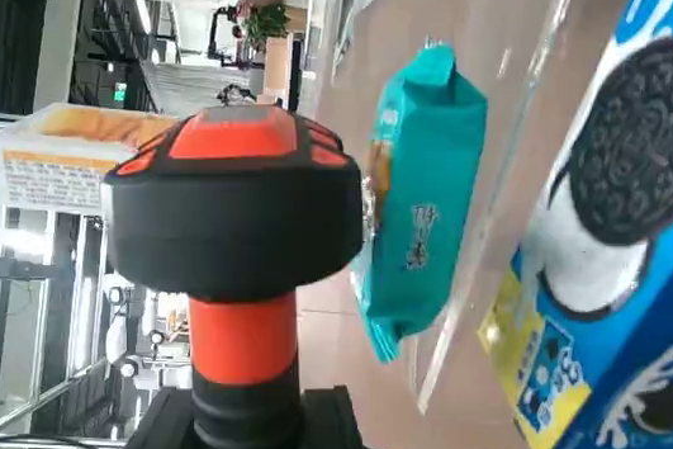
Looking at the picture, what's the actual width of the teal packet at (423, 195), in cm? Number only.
3.7
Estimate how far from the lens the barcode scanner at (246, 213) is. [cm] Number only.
8.6
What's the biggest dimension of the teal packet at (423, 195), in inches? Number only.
4.8
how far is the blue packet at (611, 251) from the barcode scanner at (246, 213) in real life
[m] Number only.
0.099
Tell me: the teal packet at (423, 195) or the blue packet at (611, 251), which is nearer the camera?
blue packet
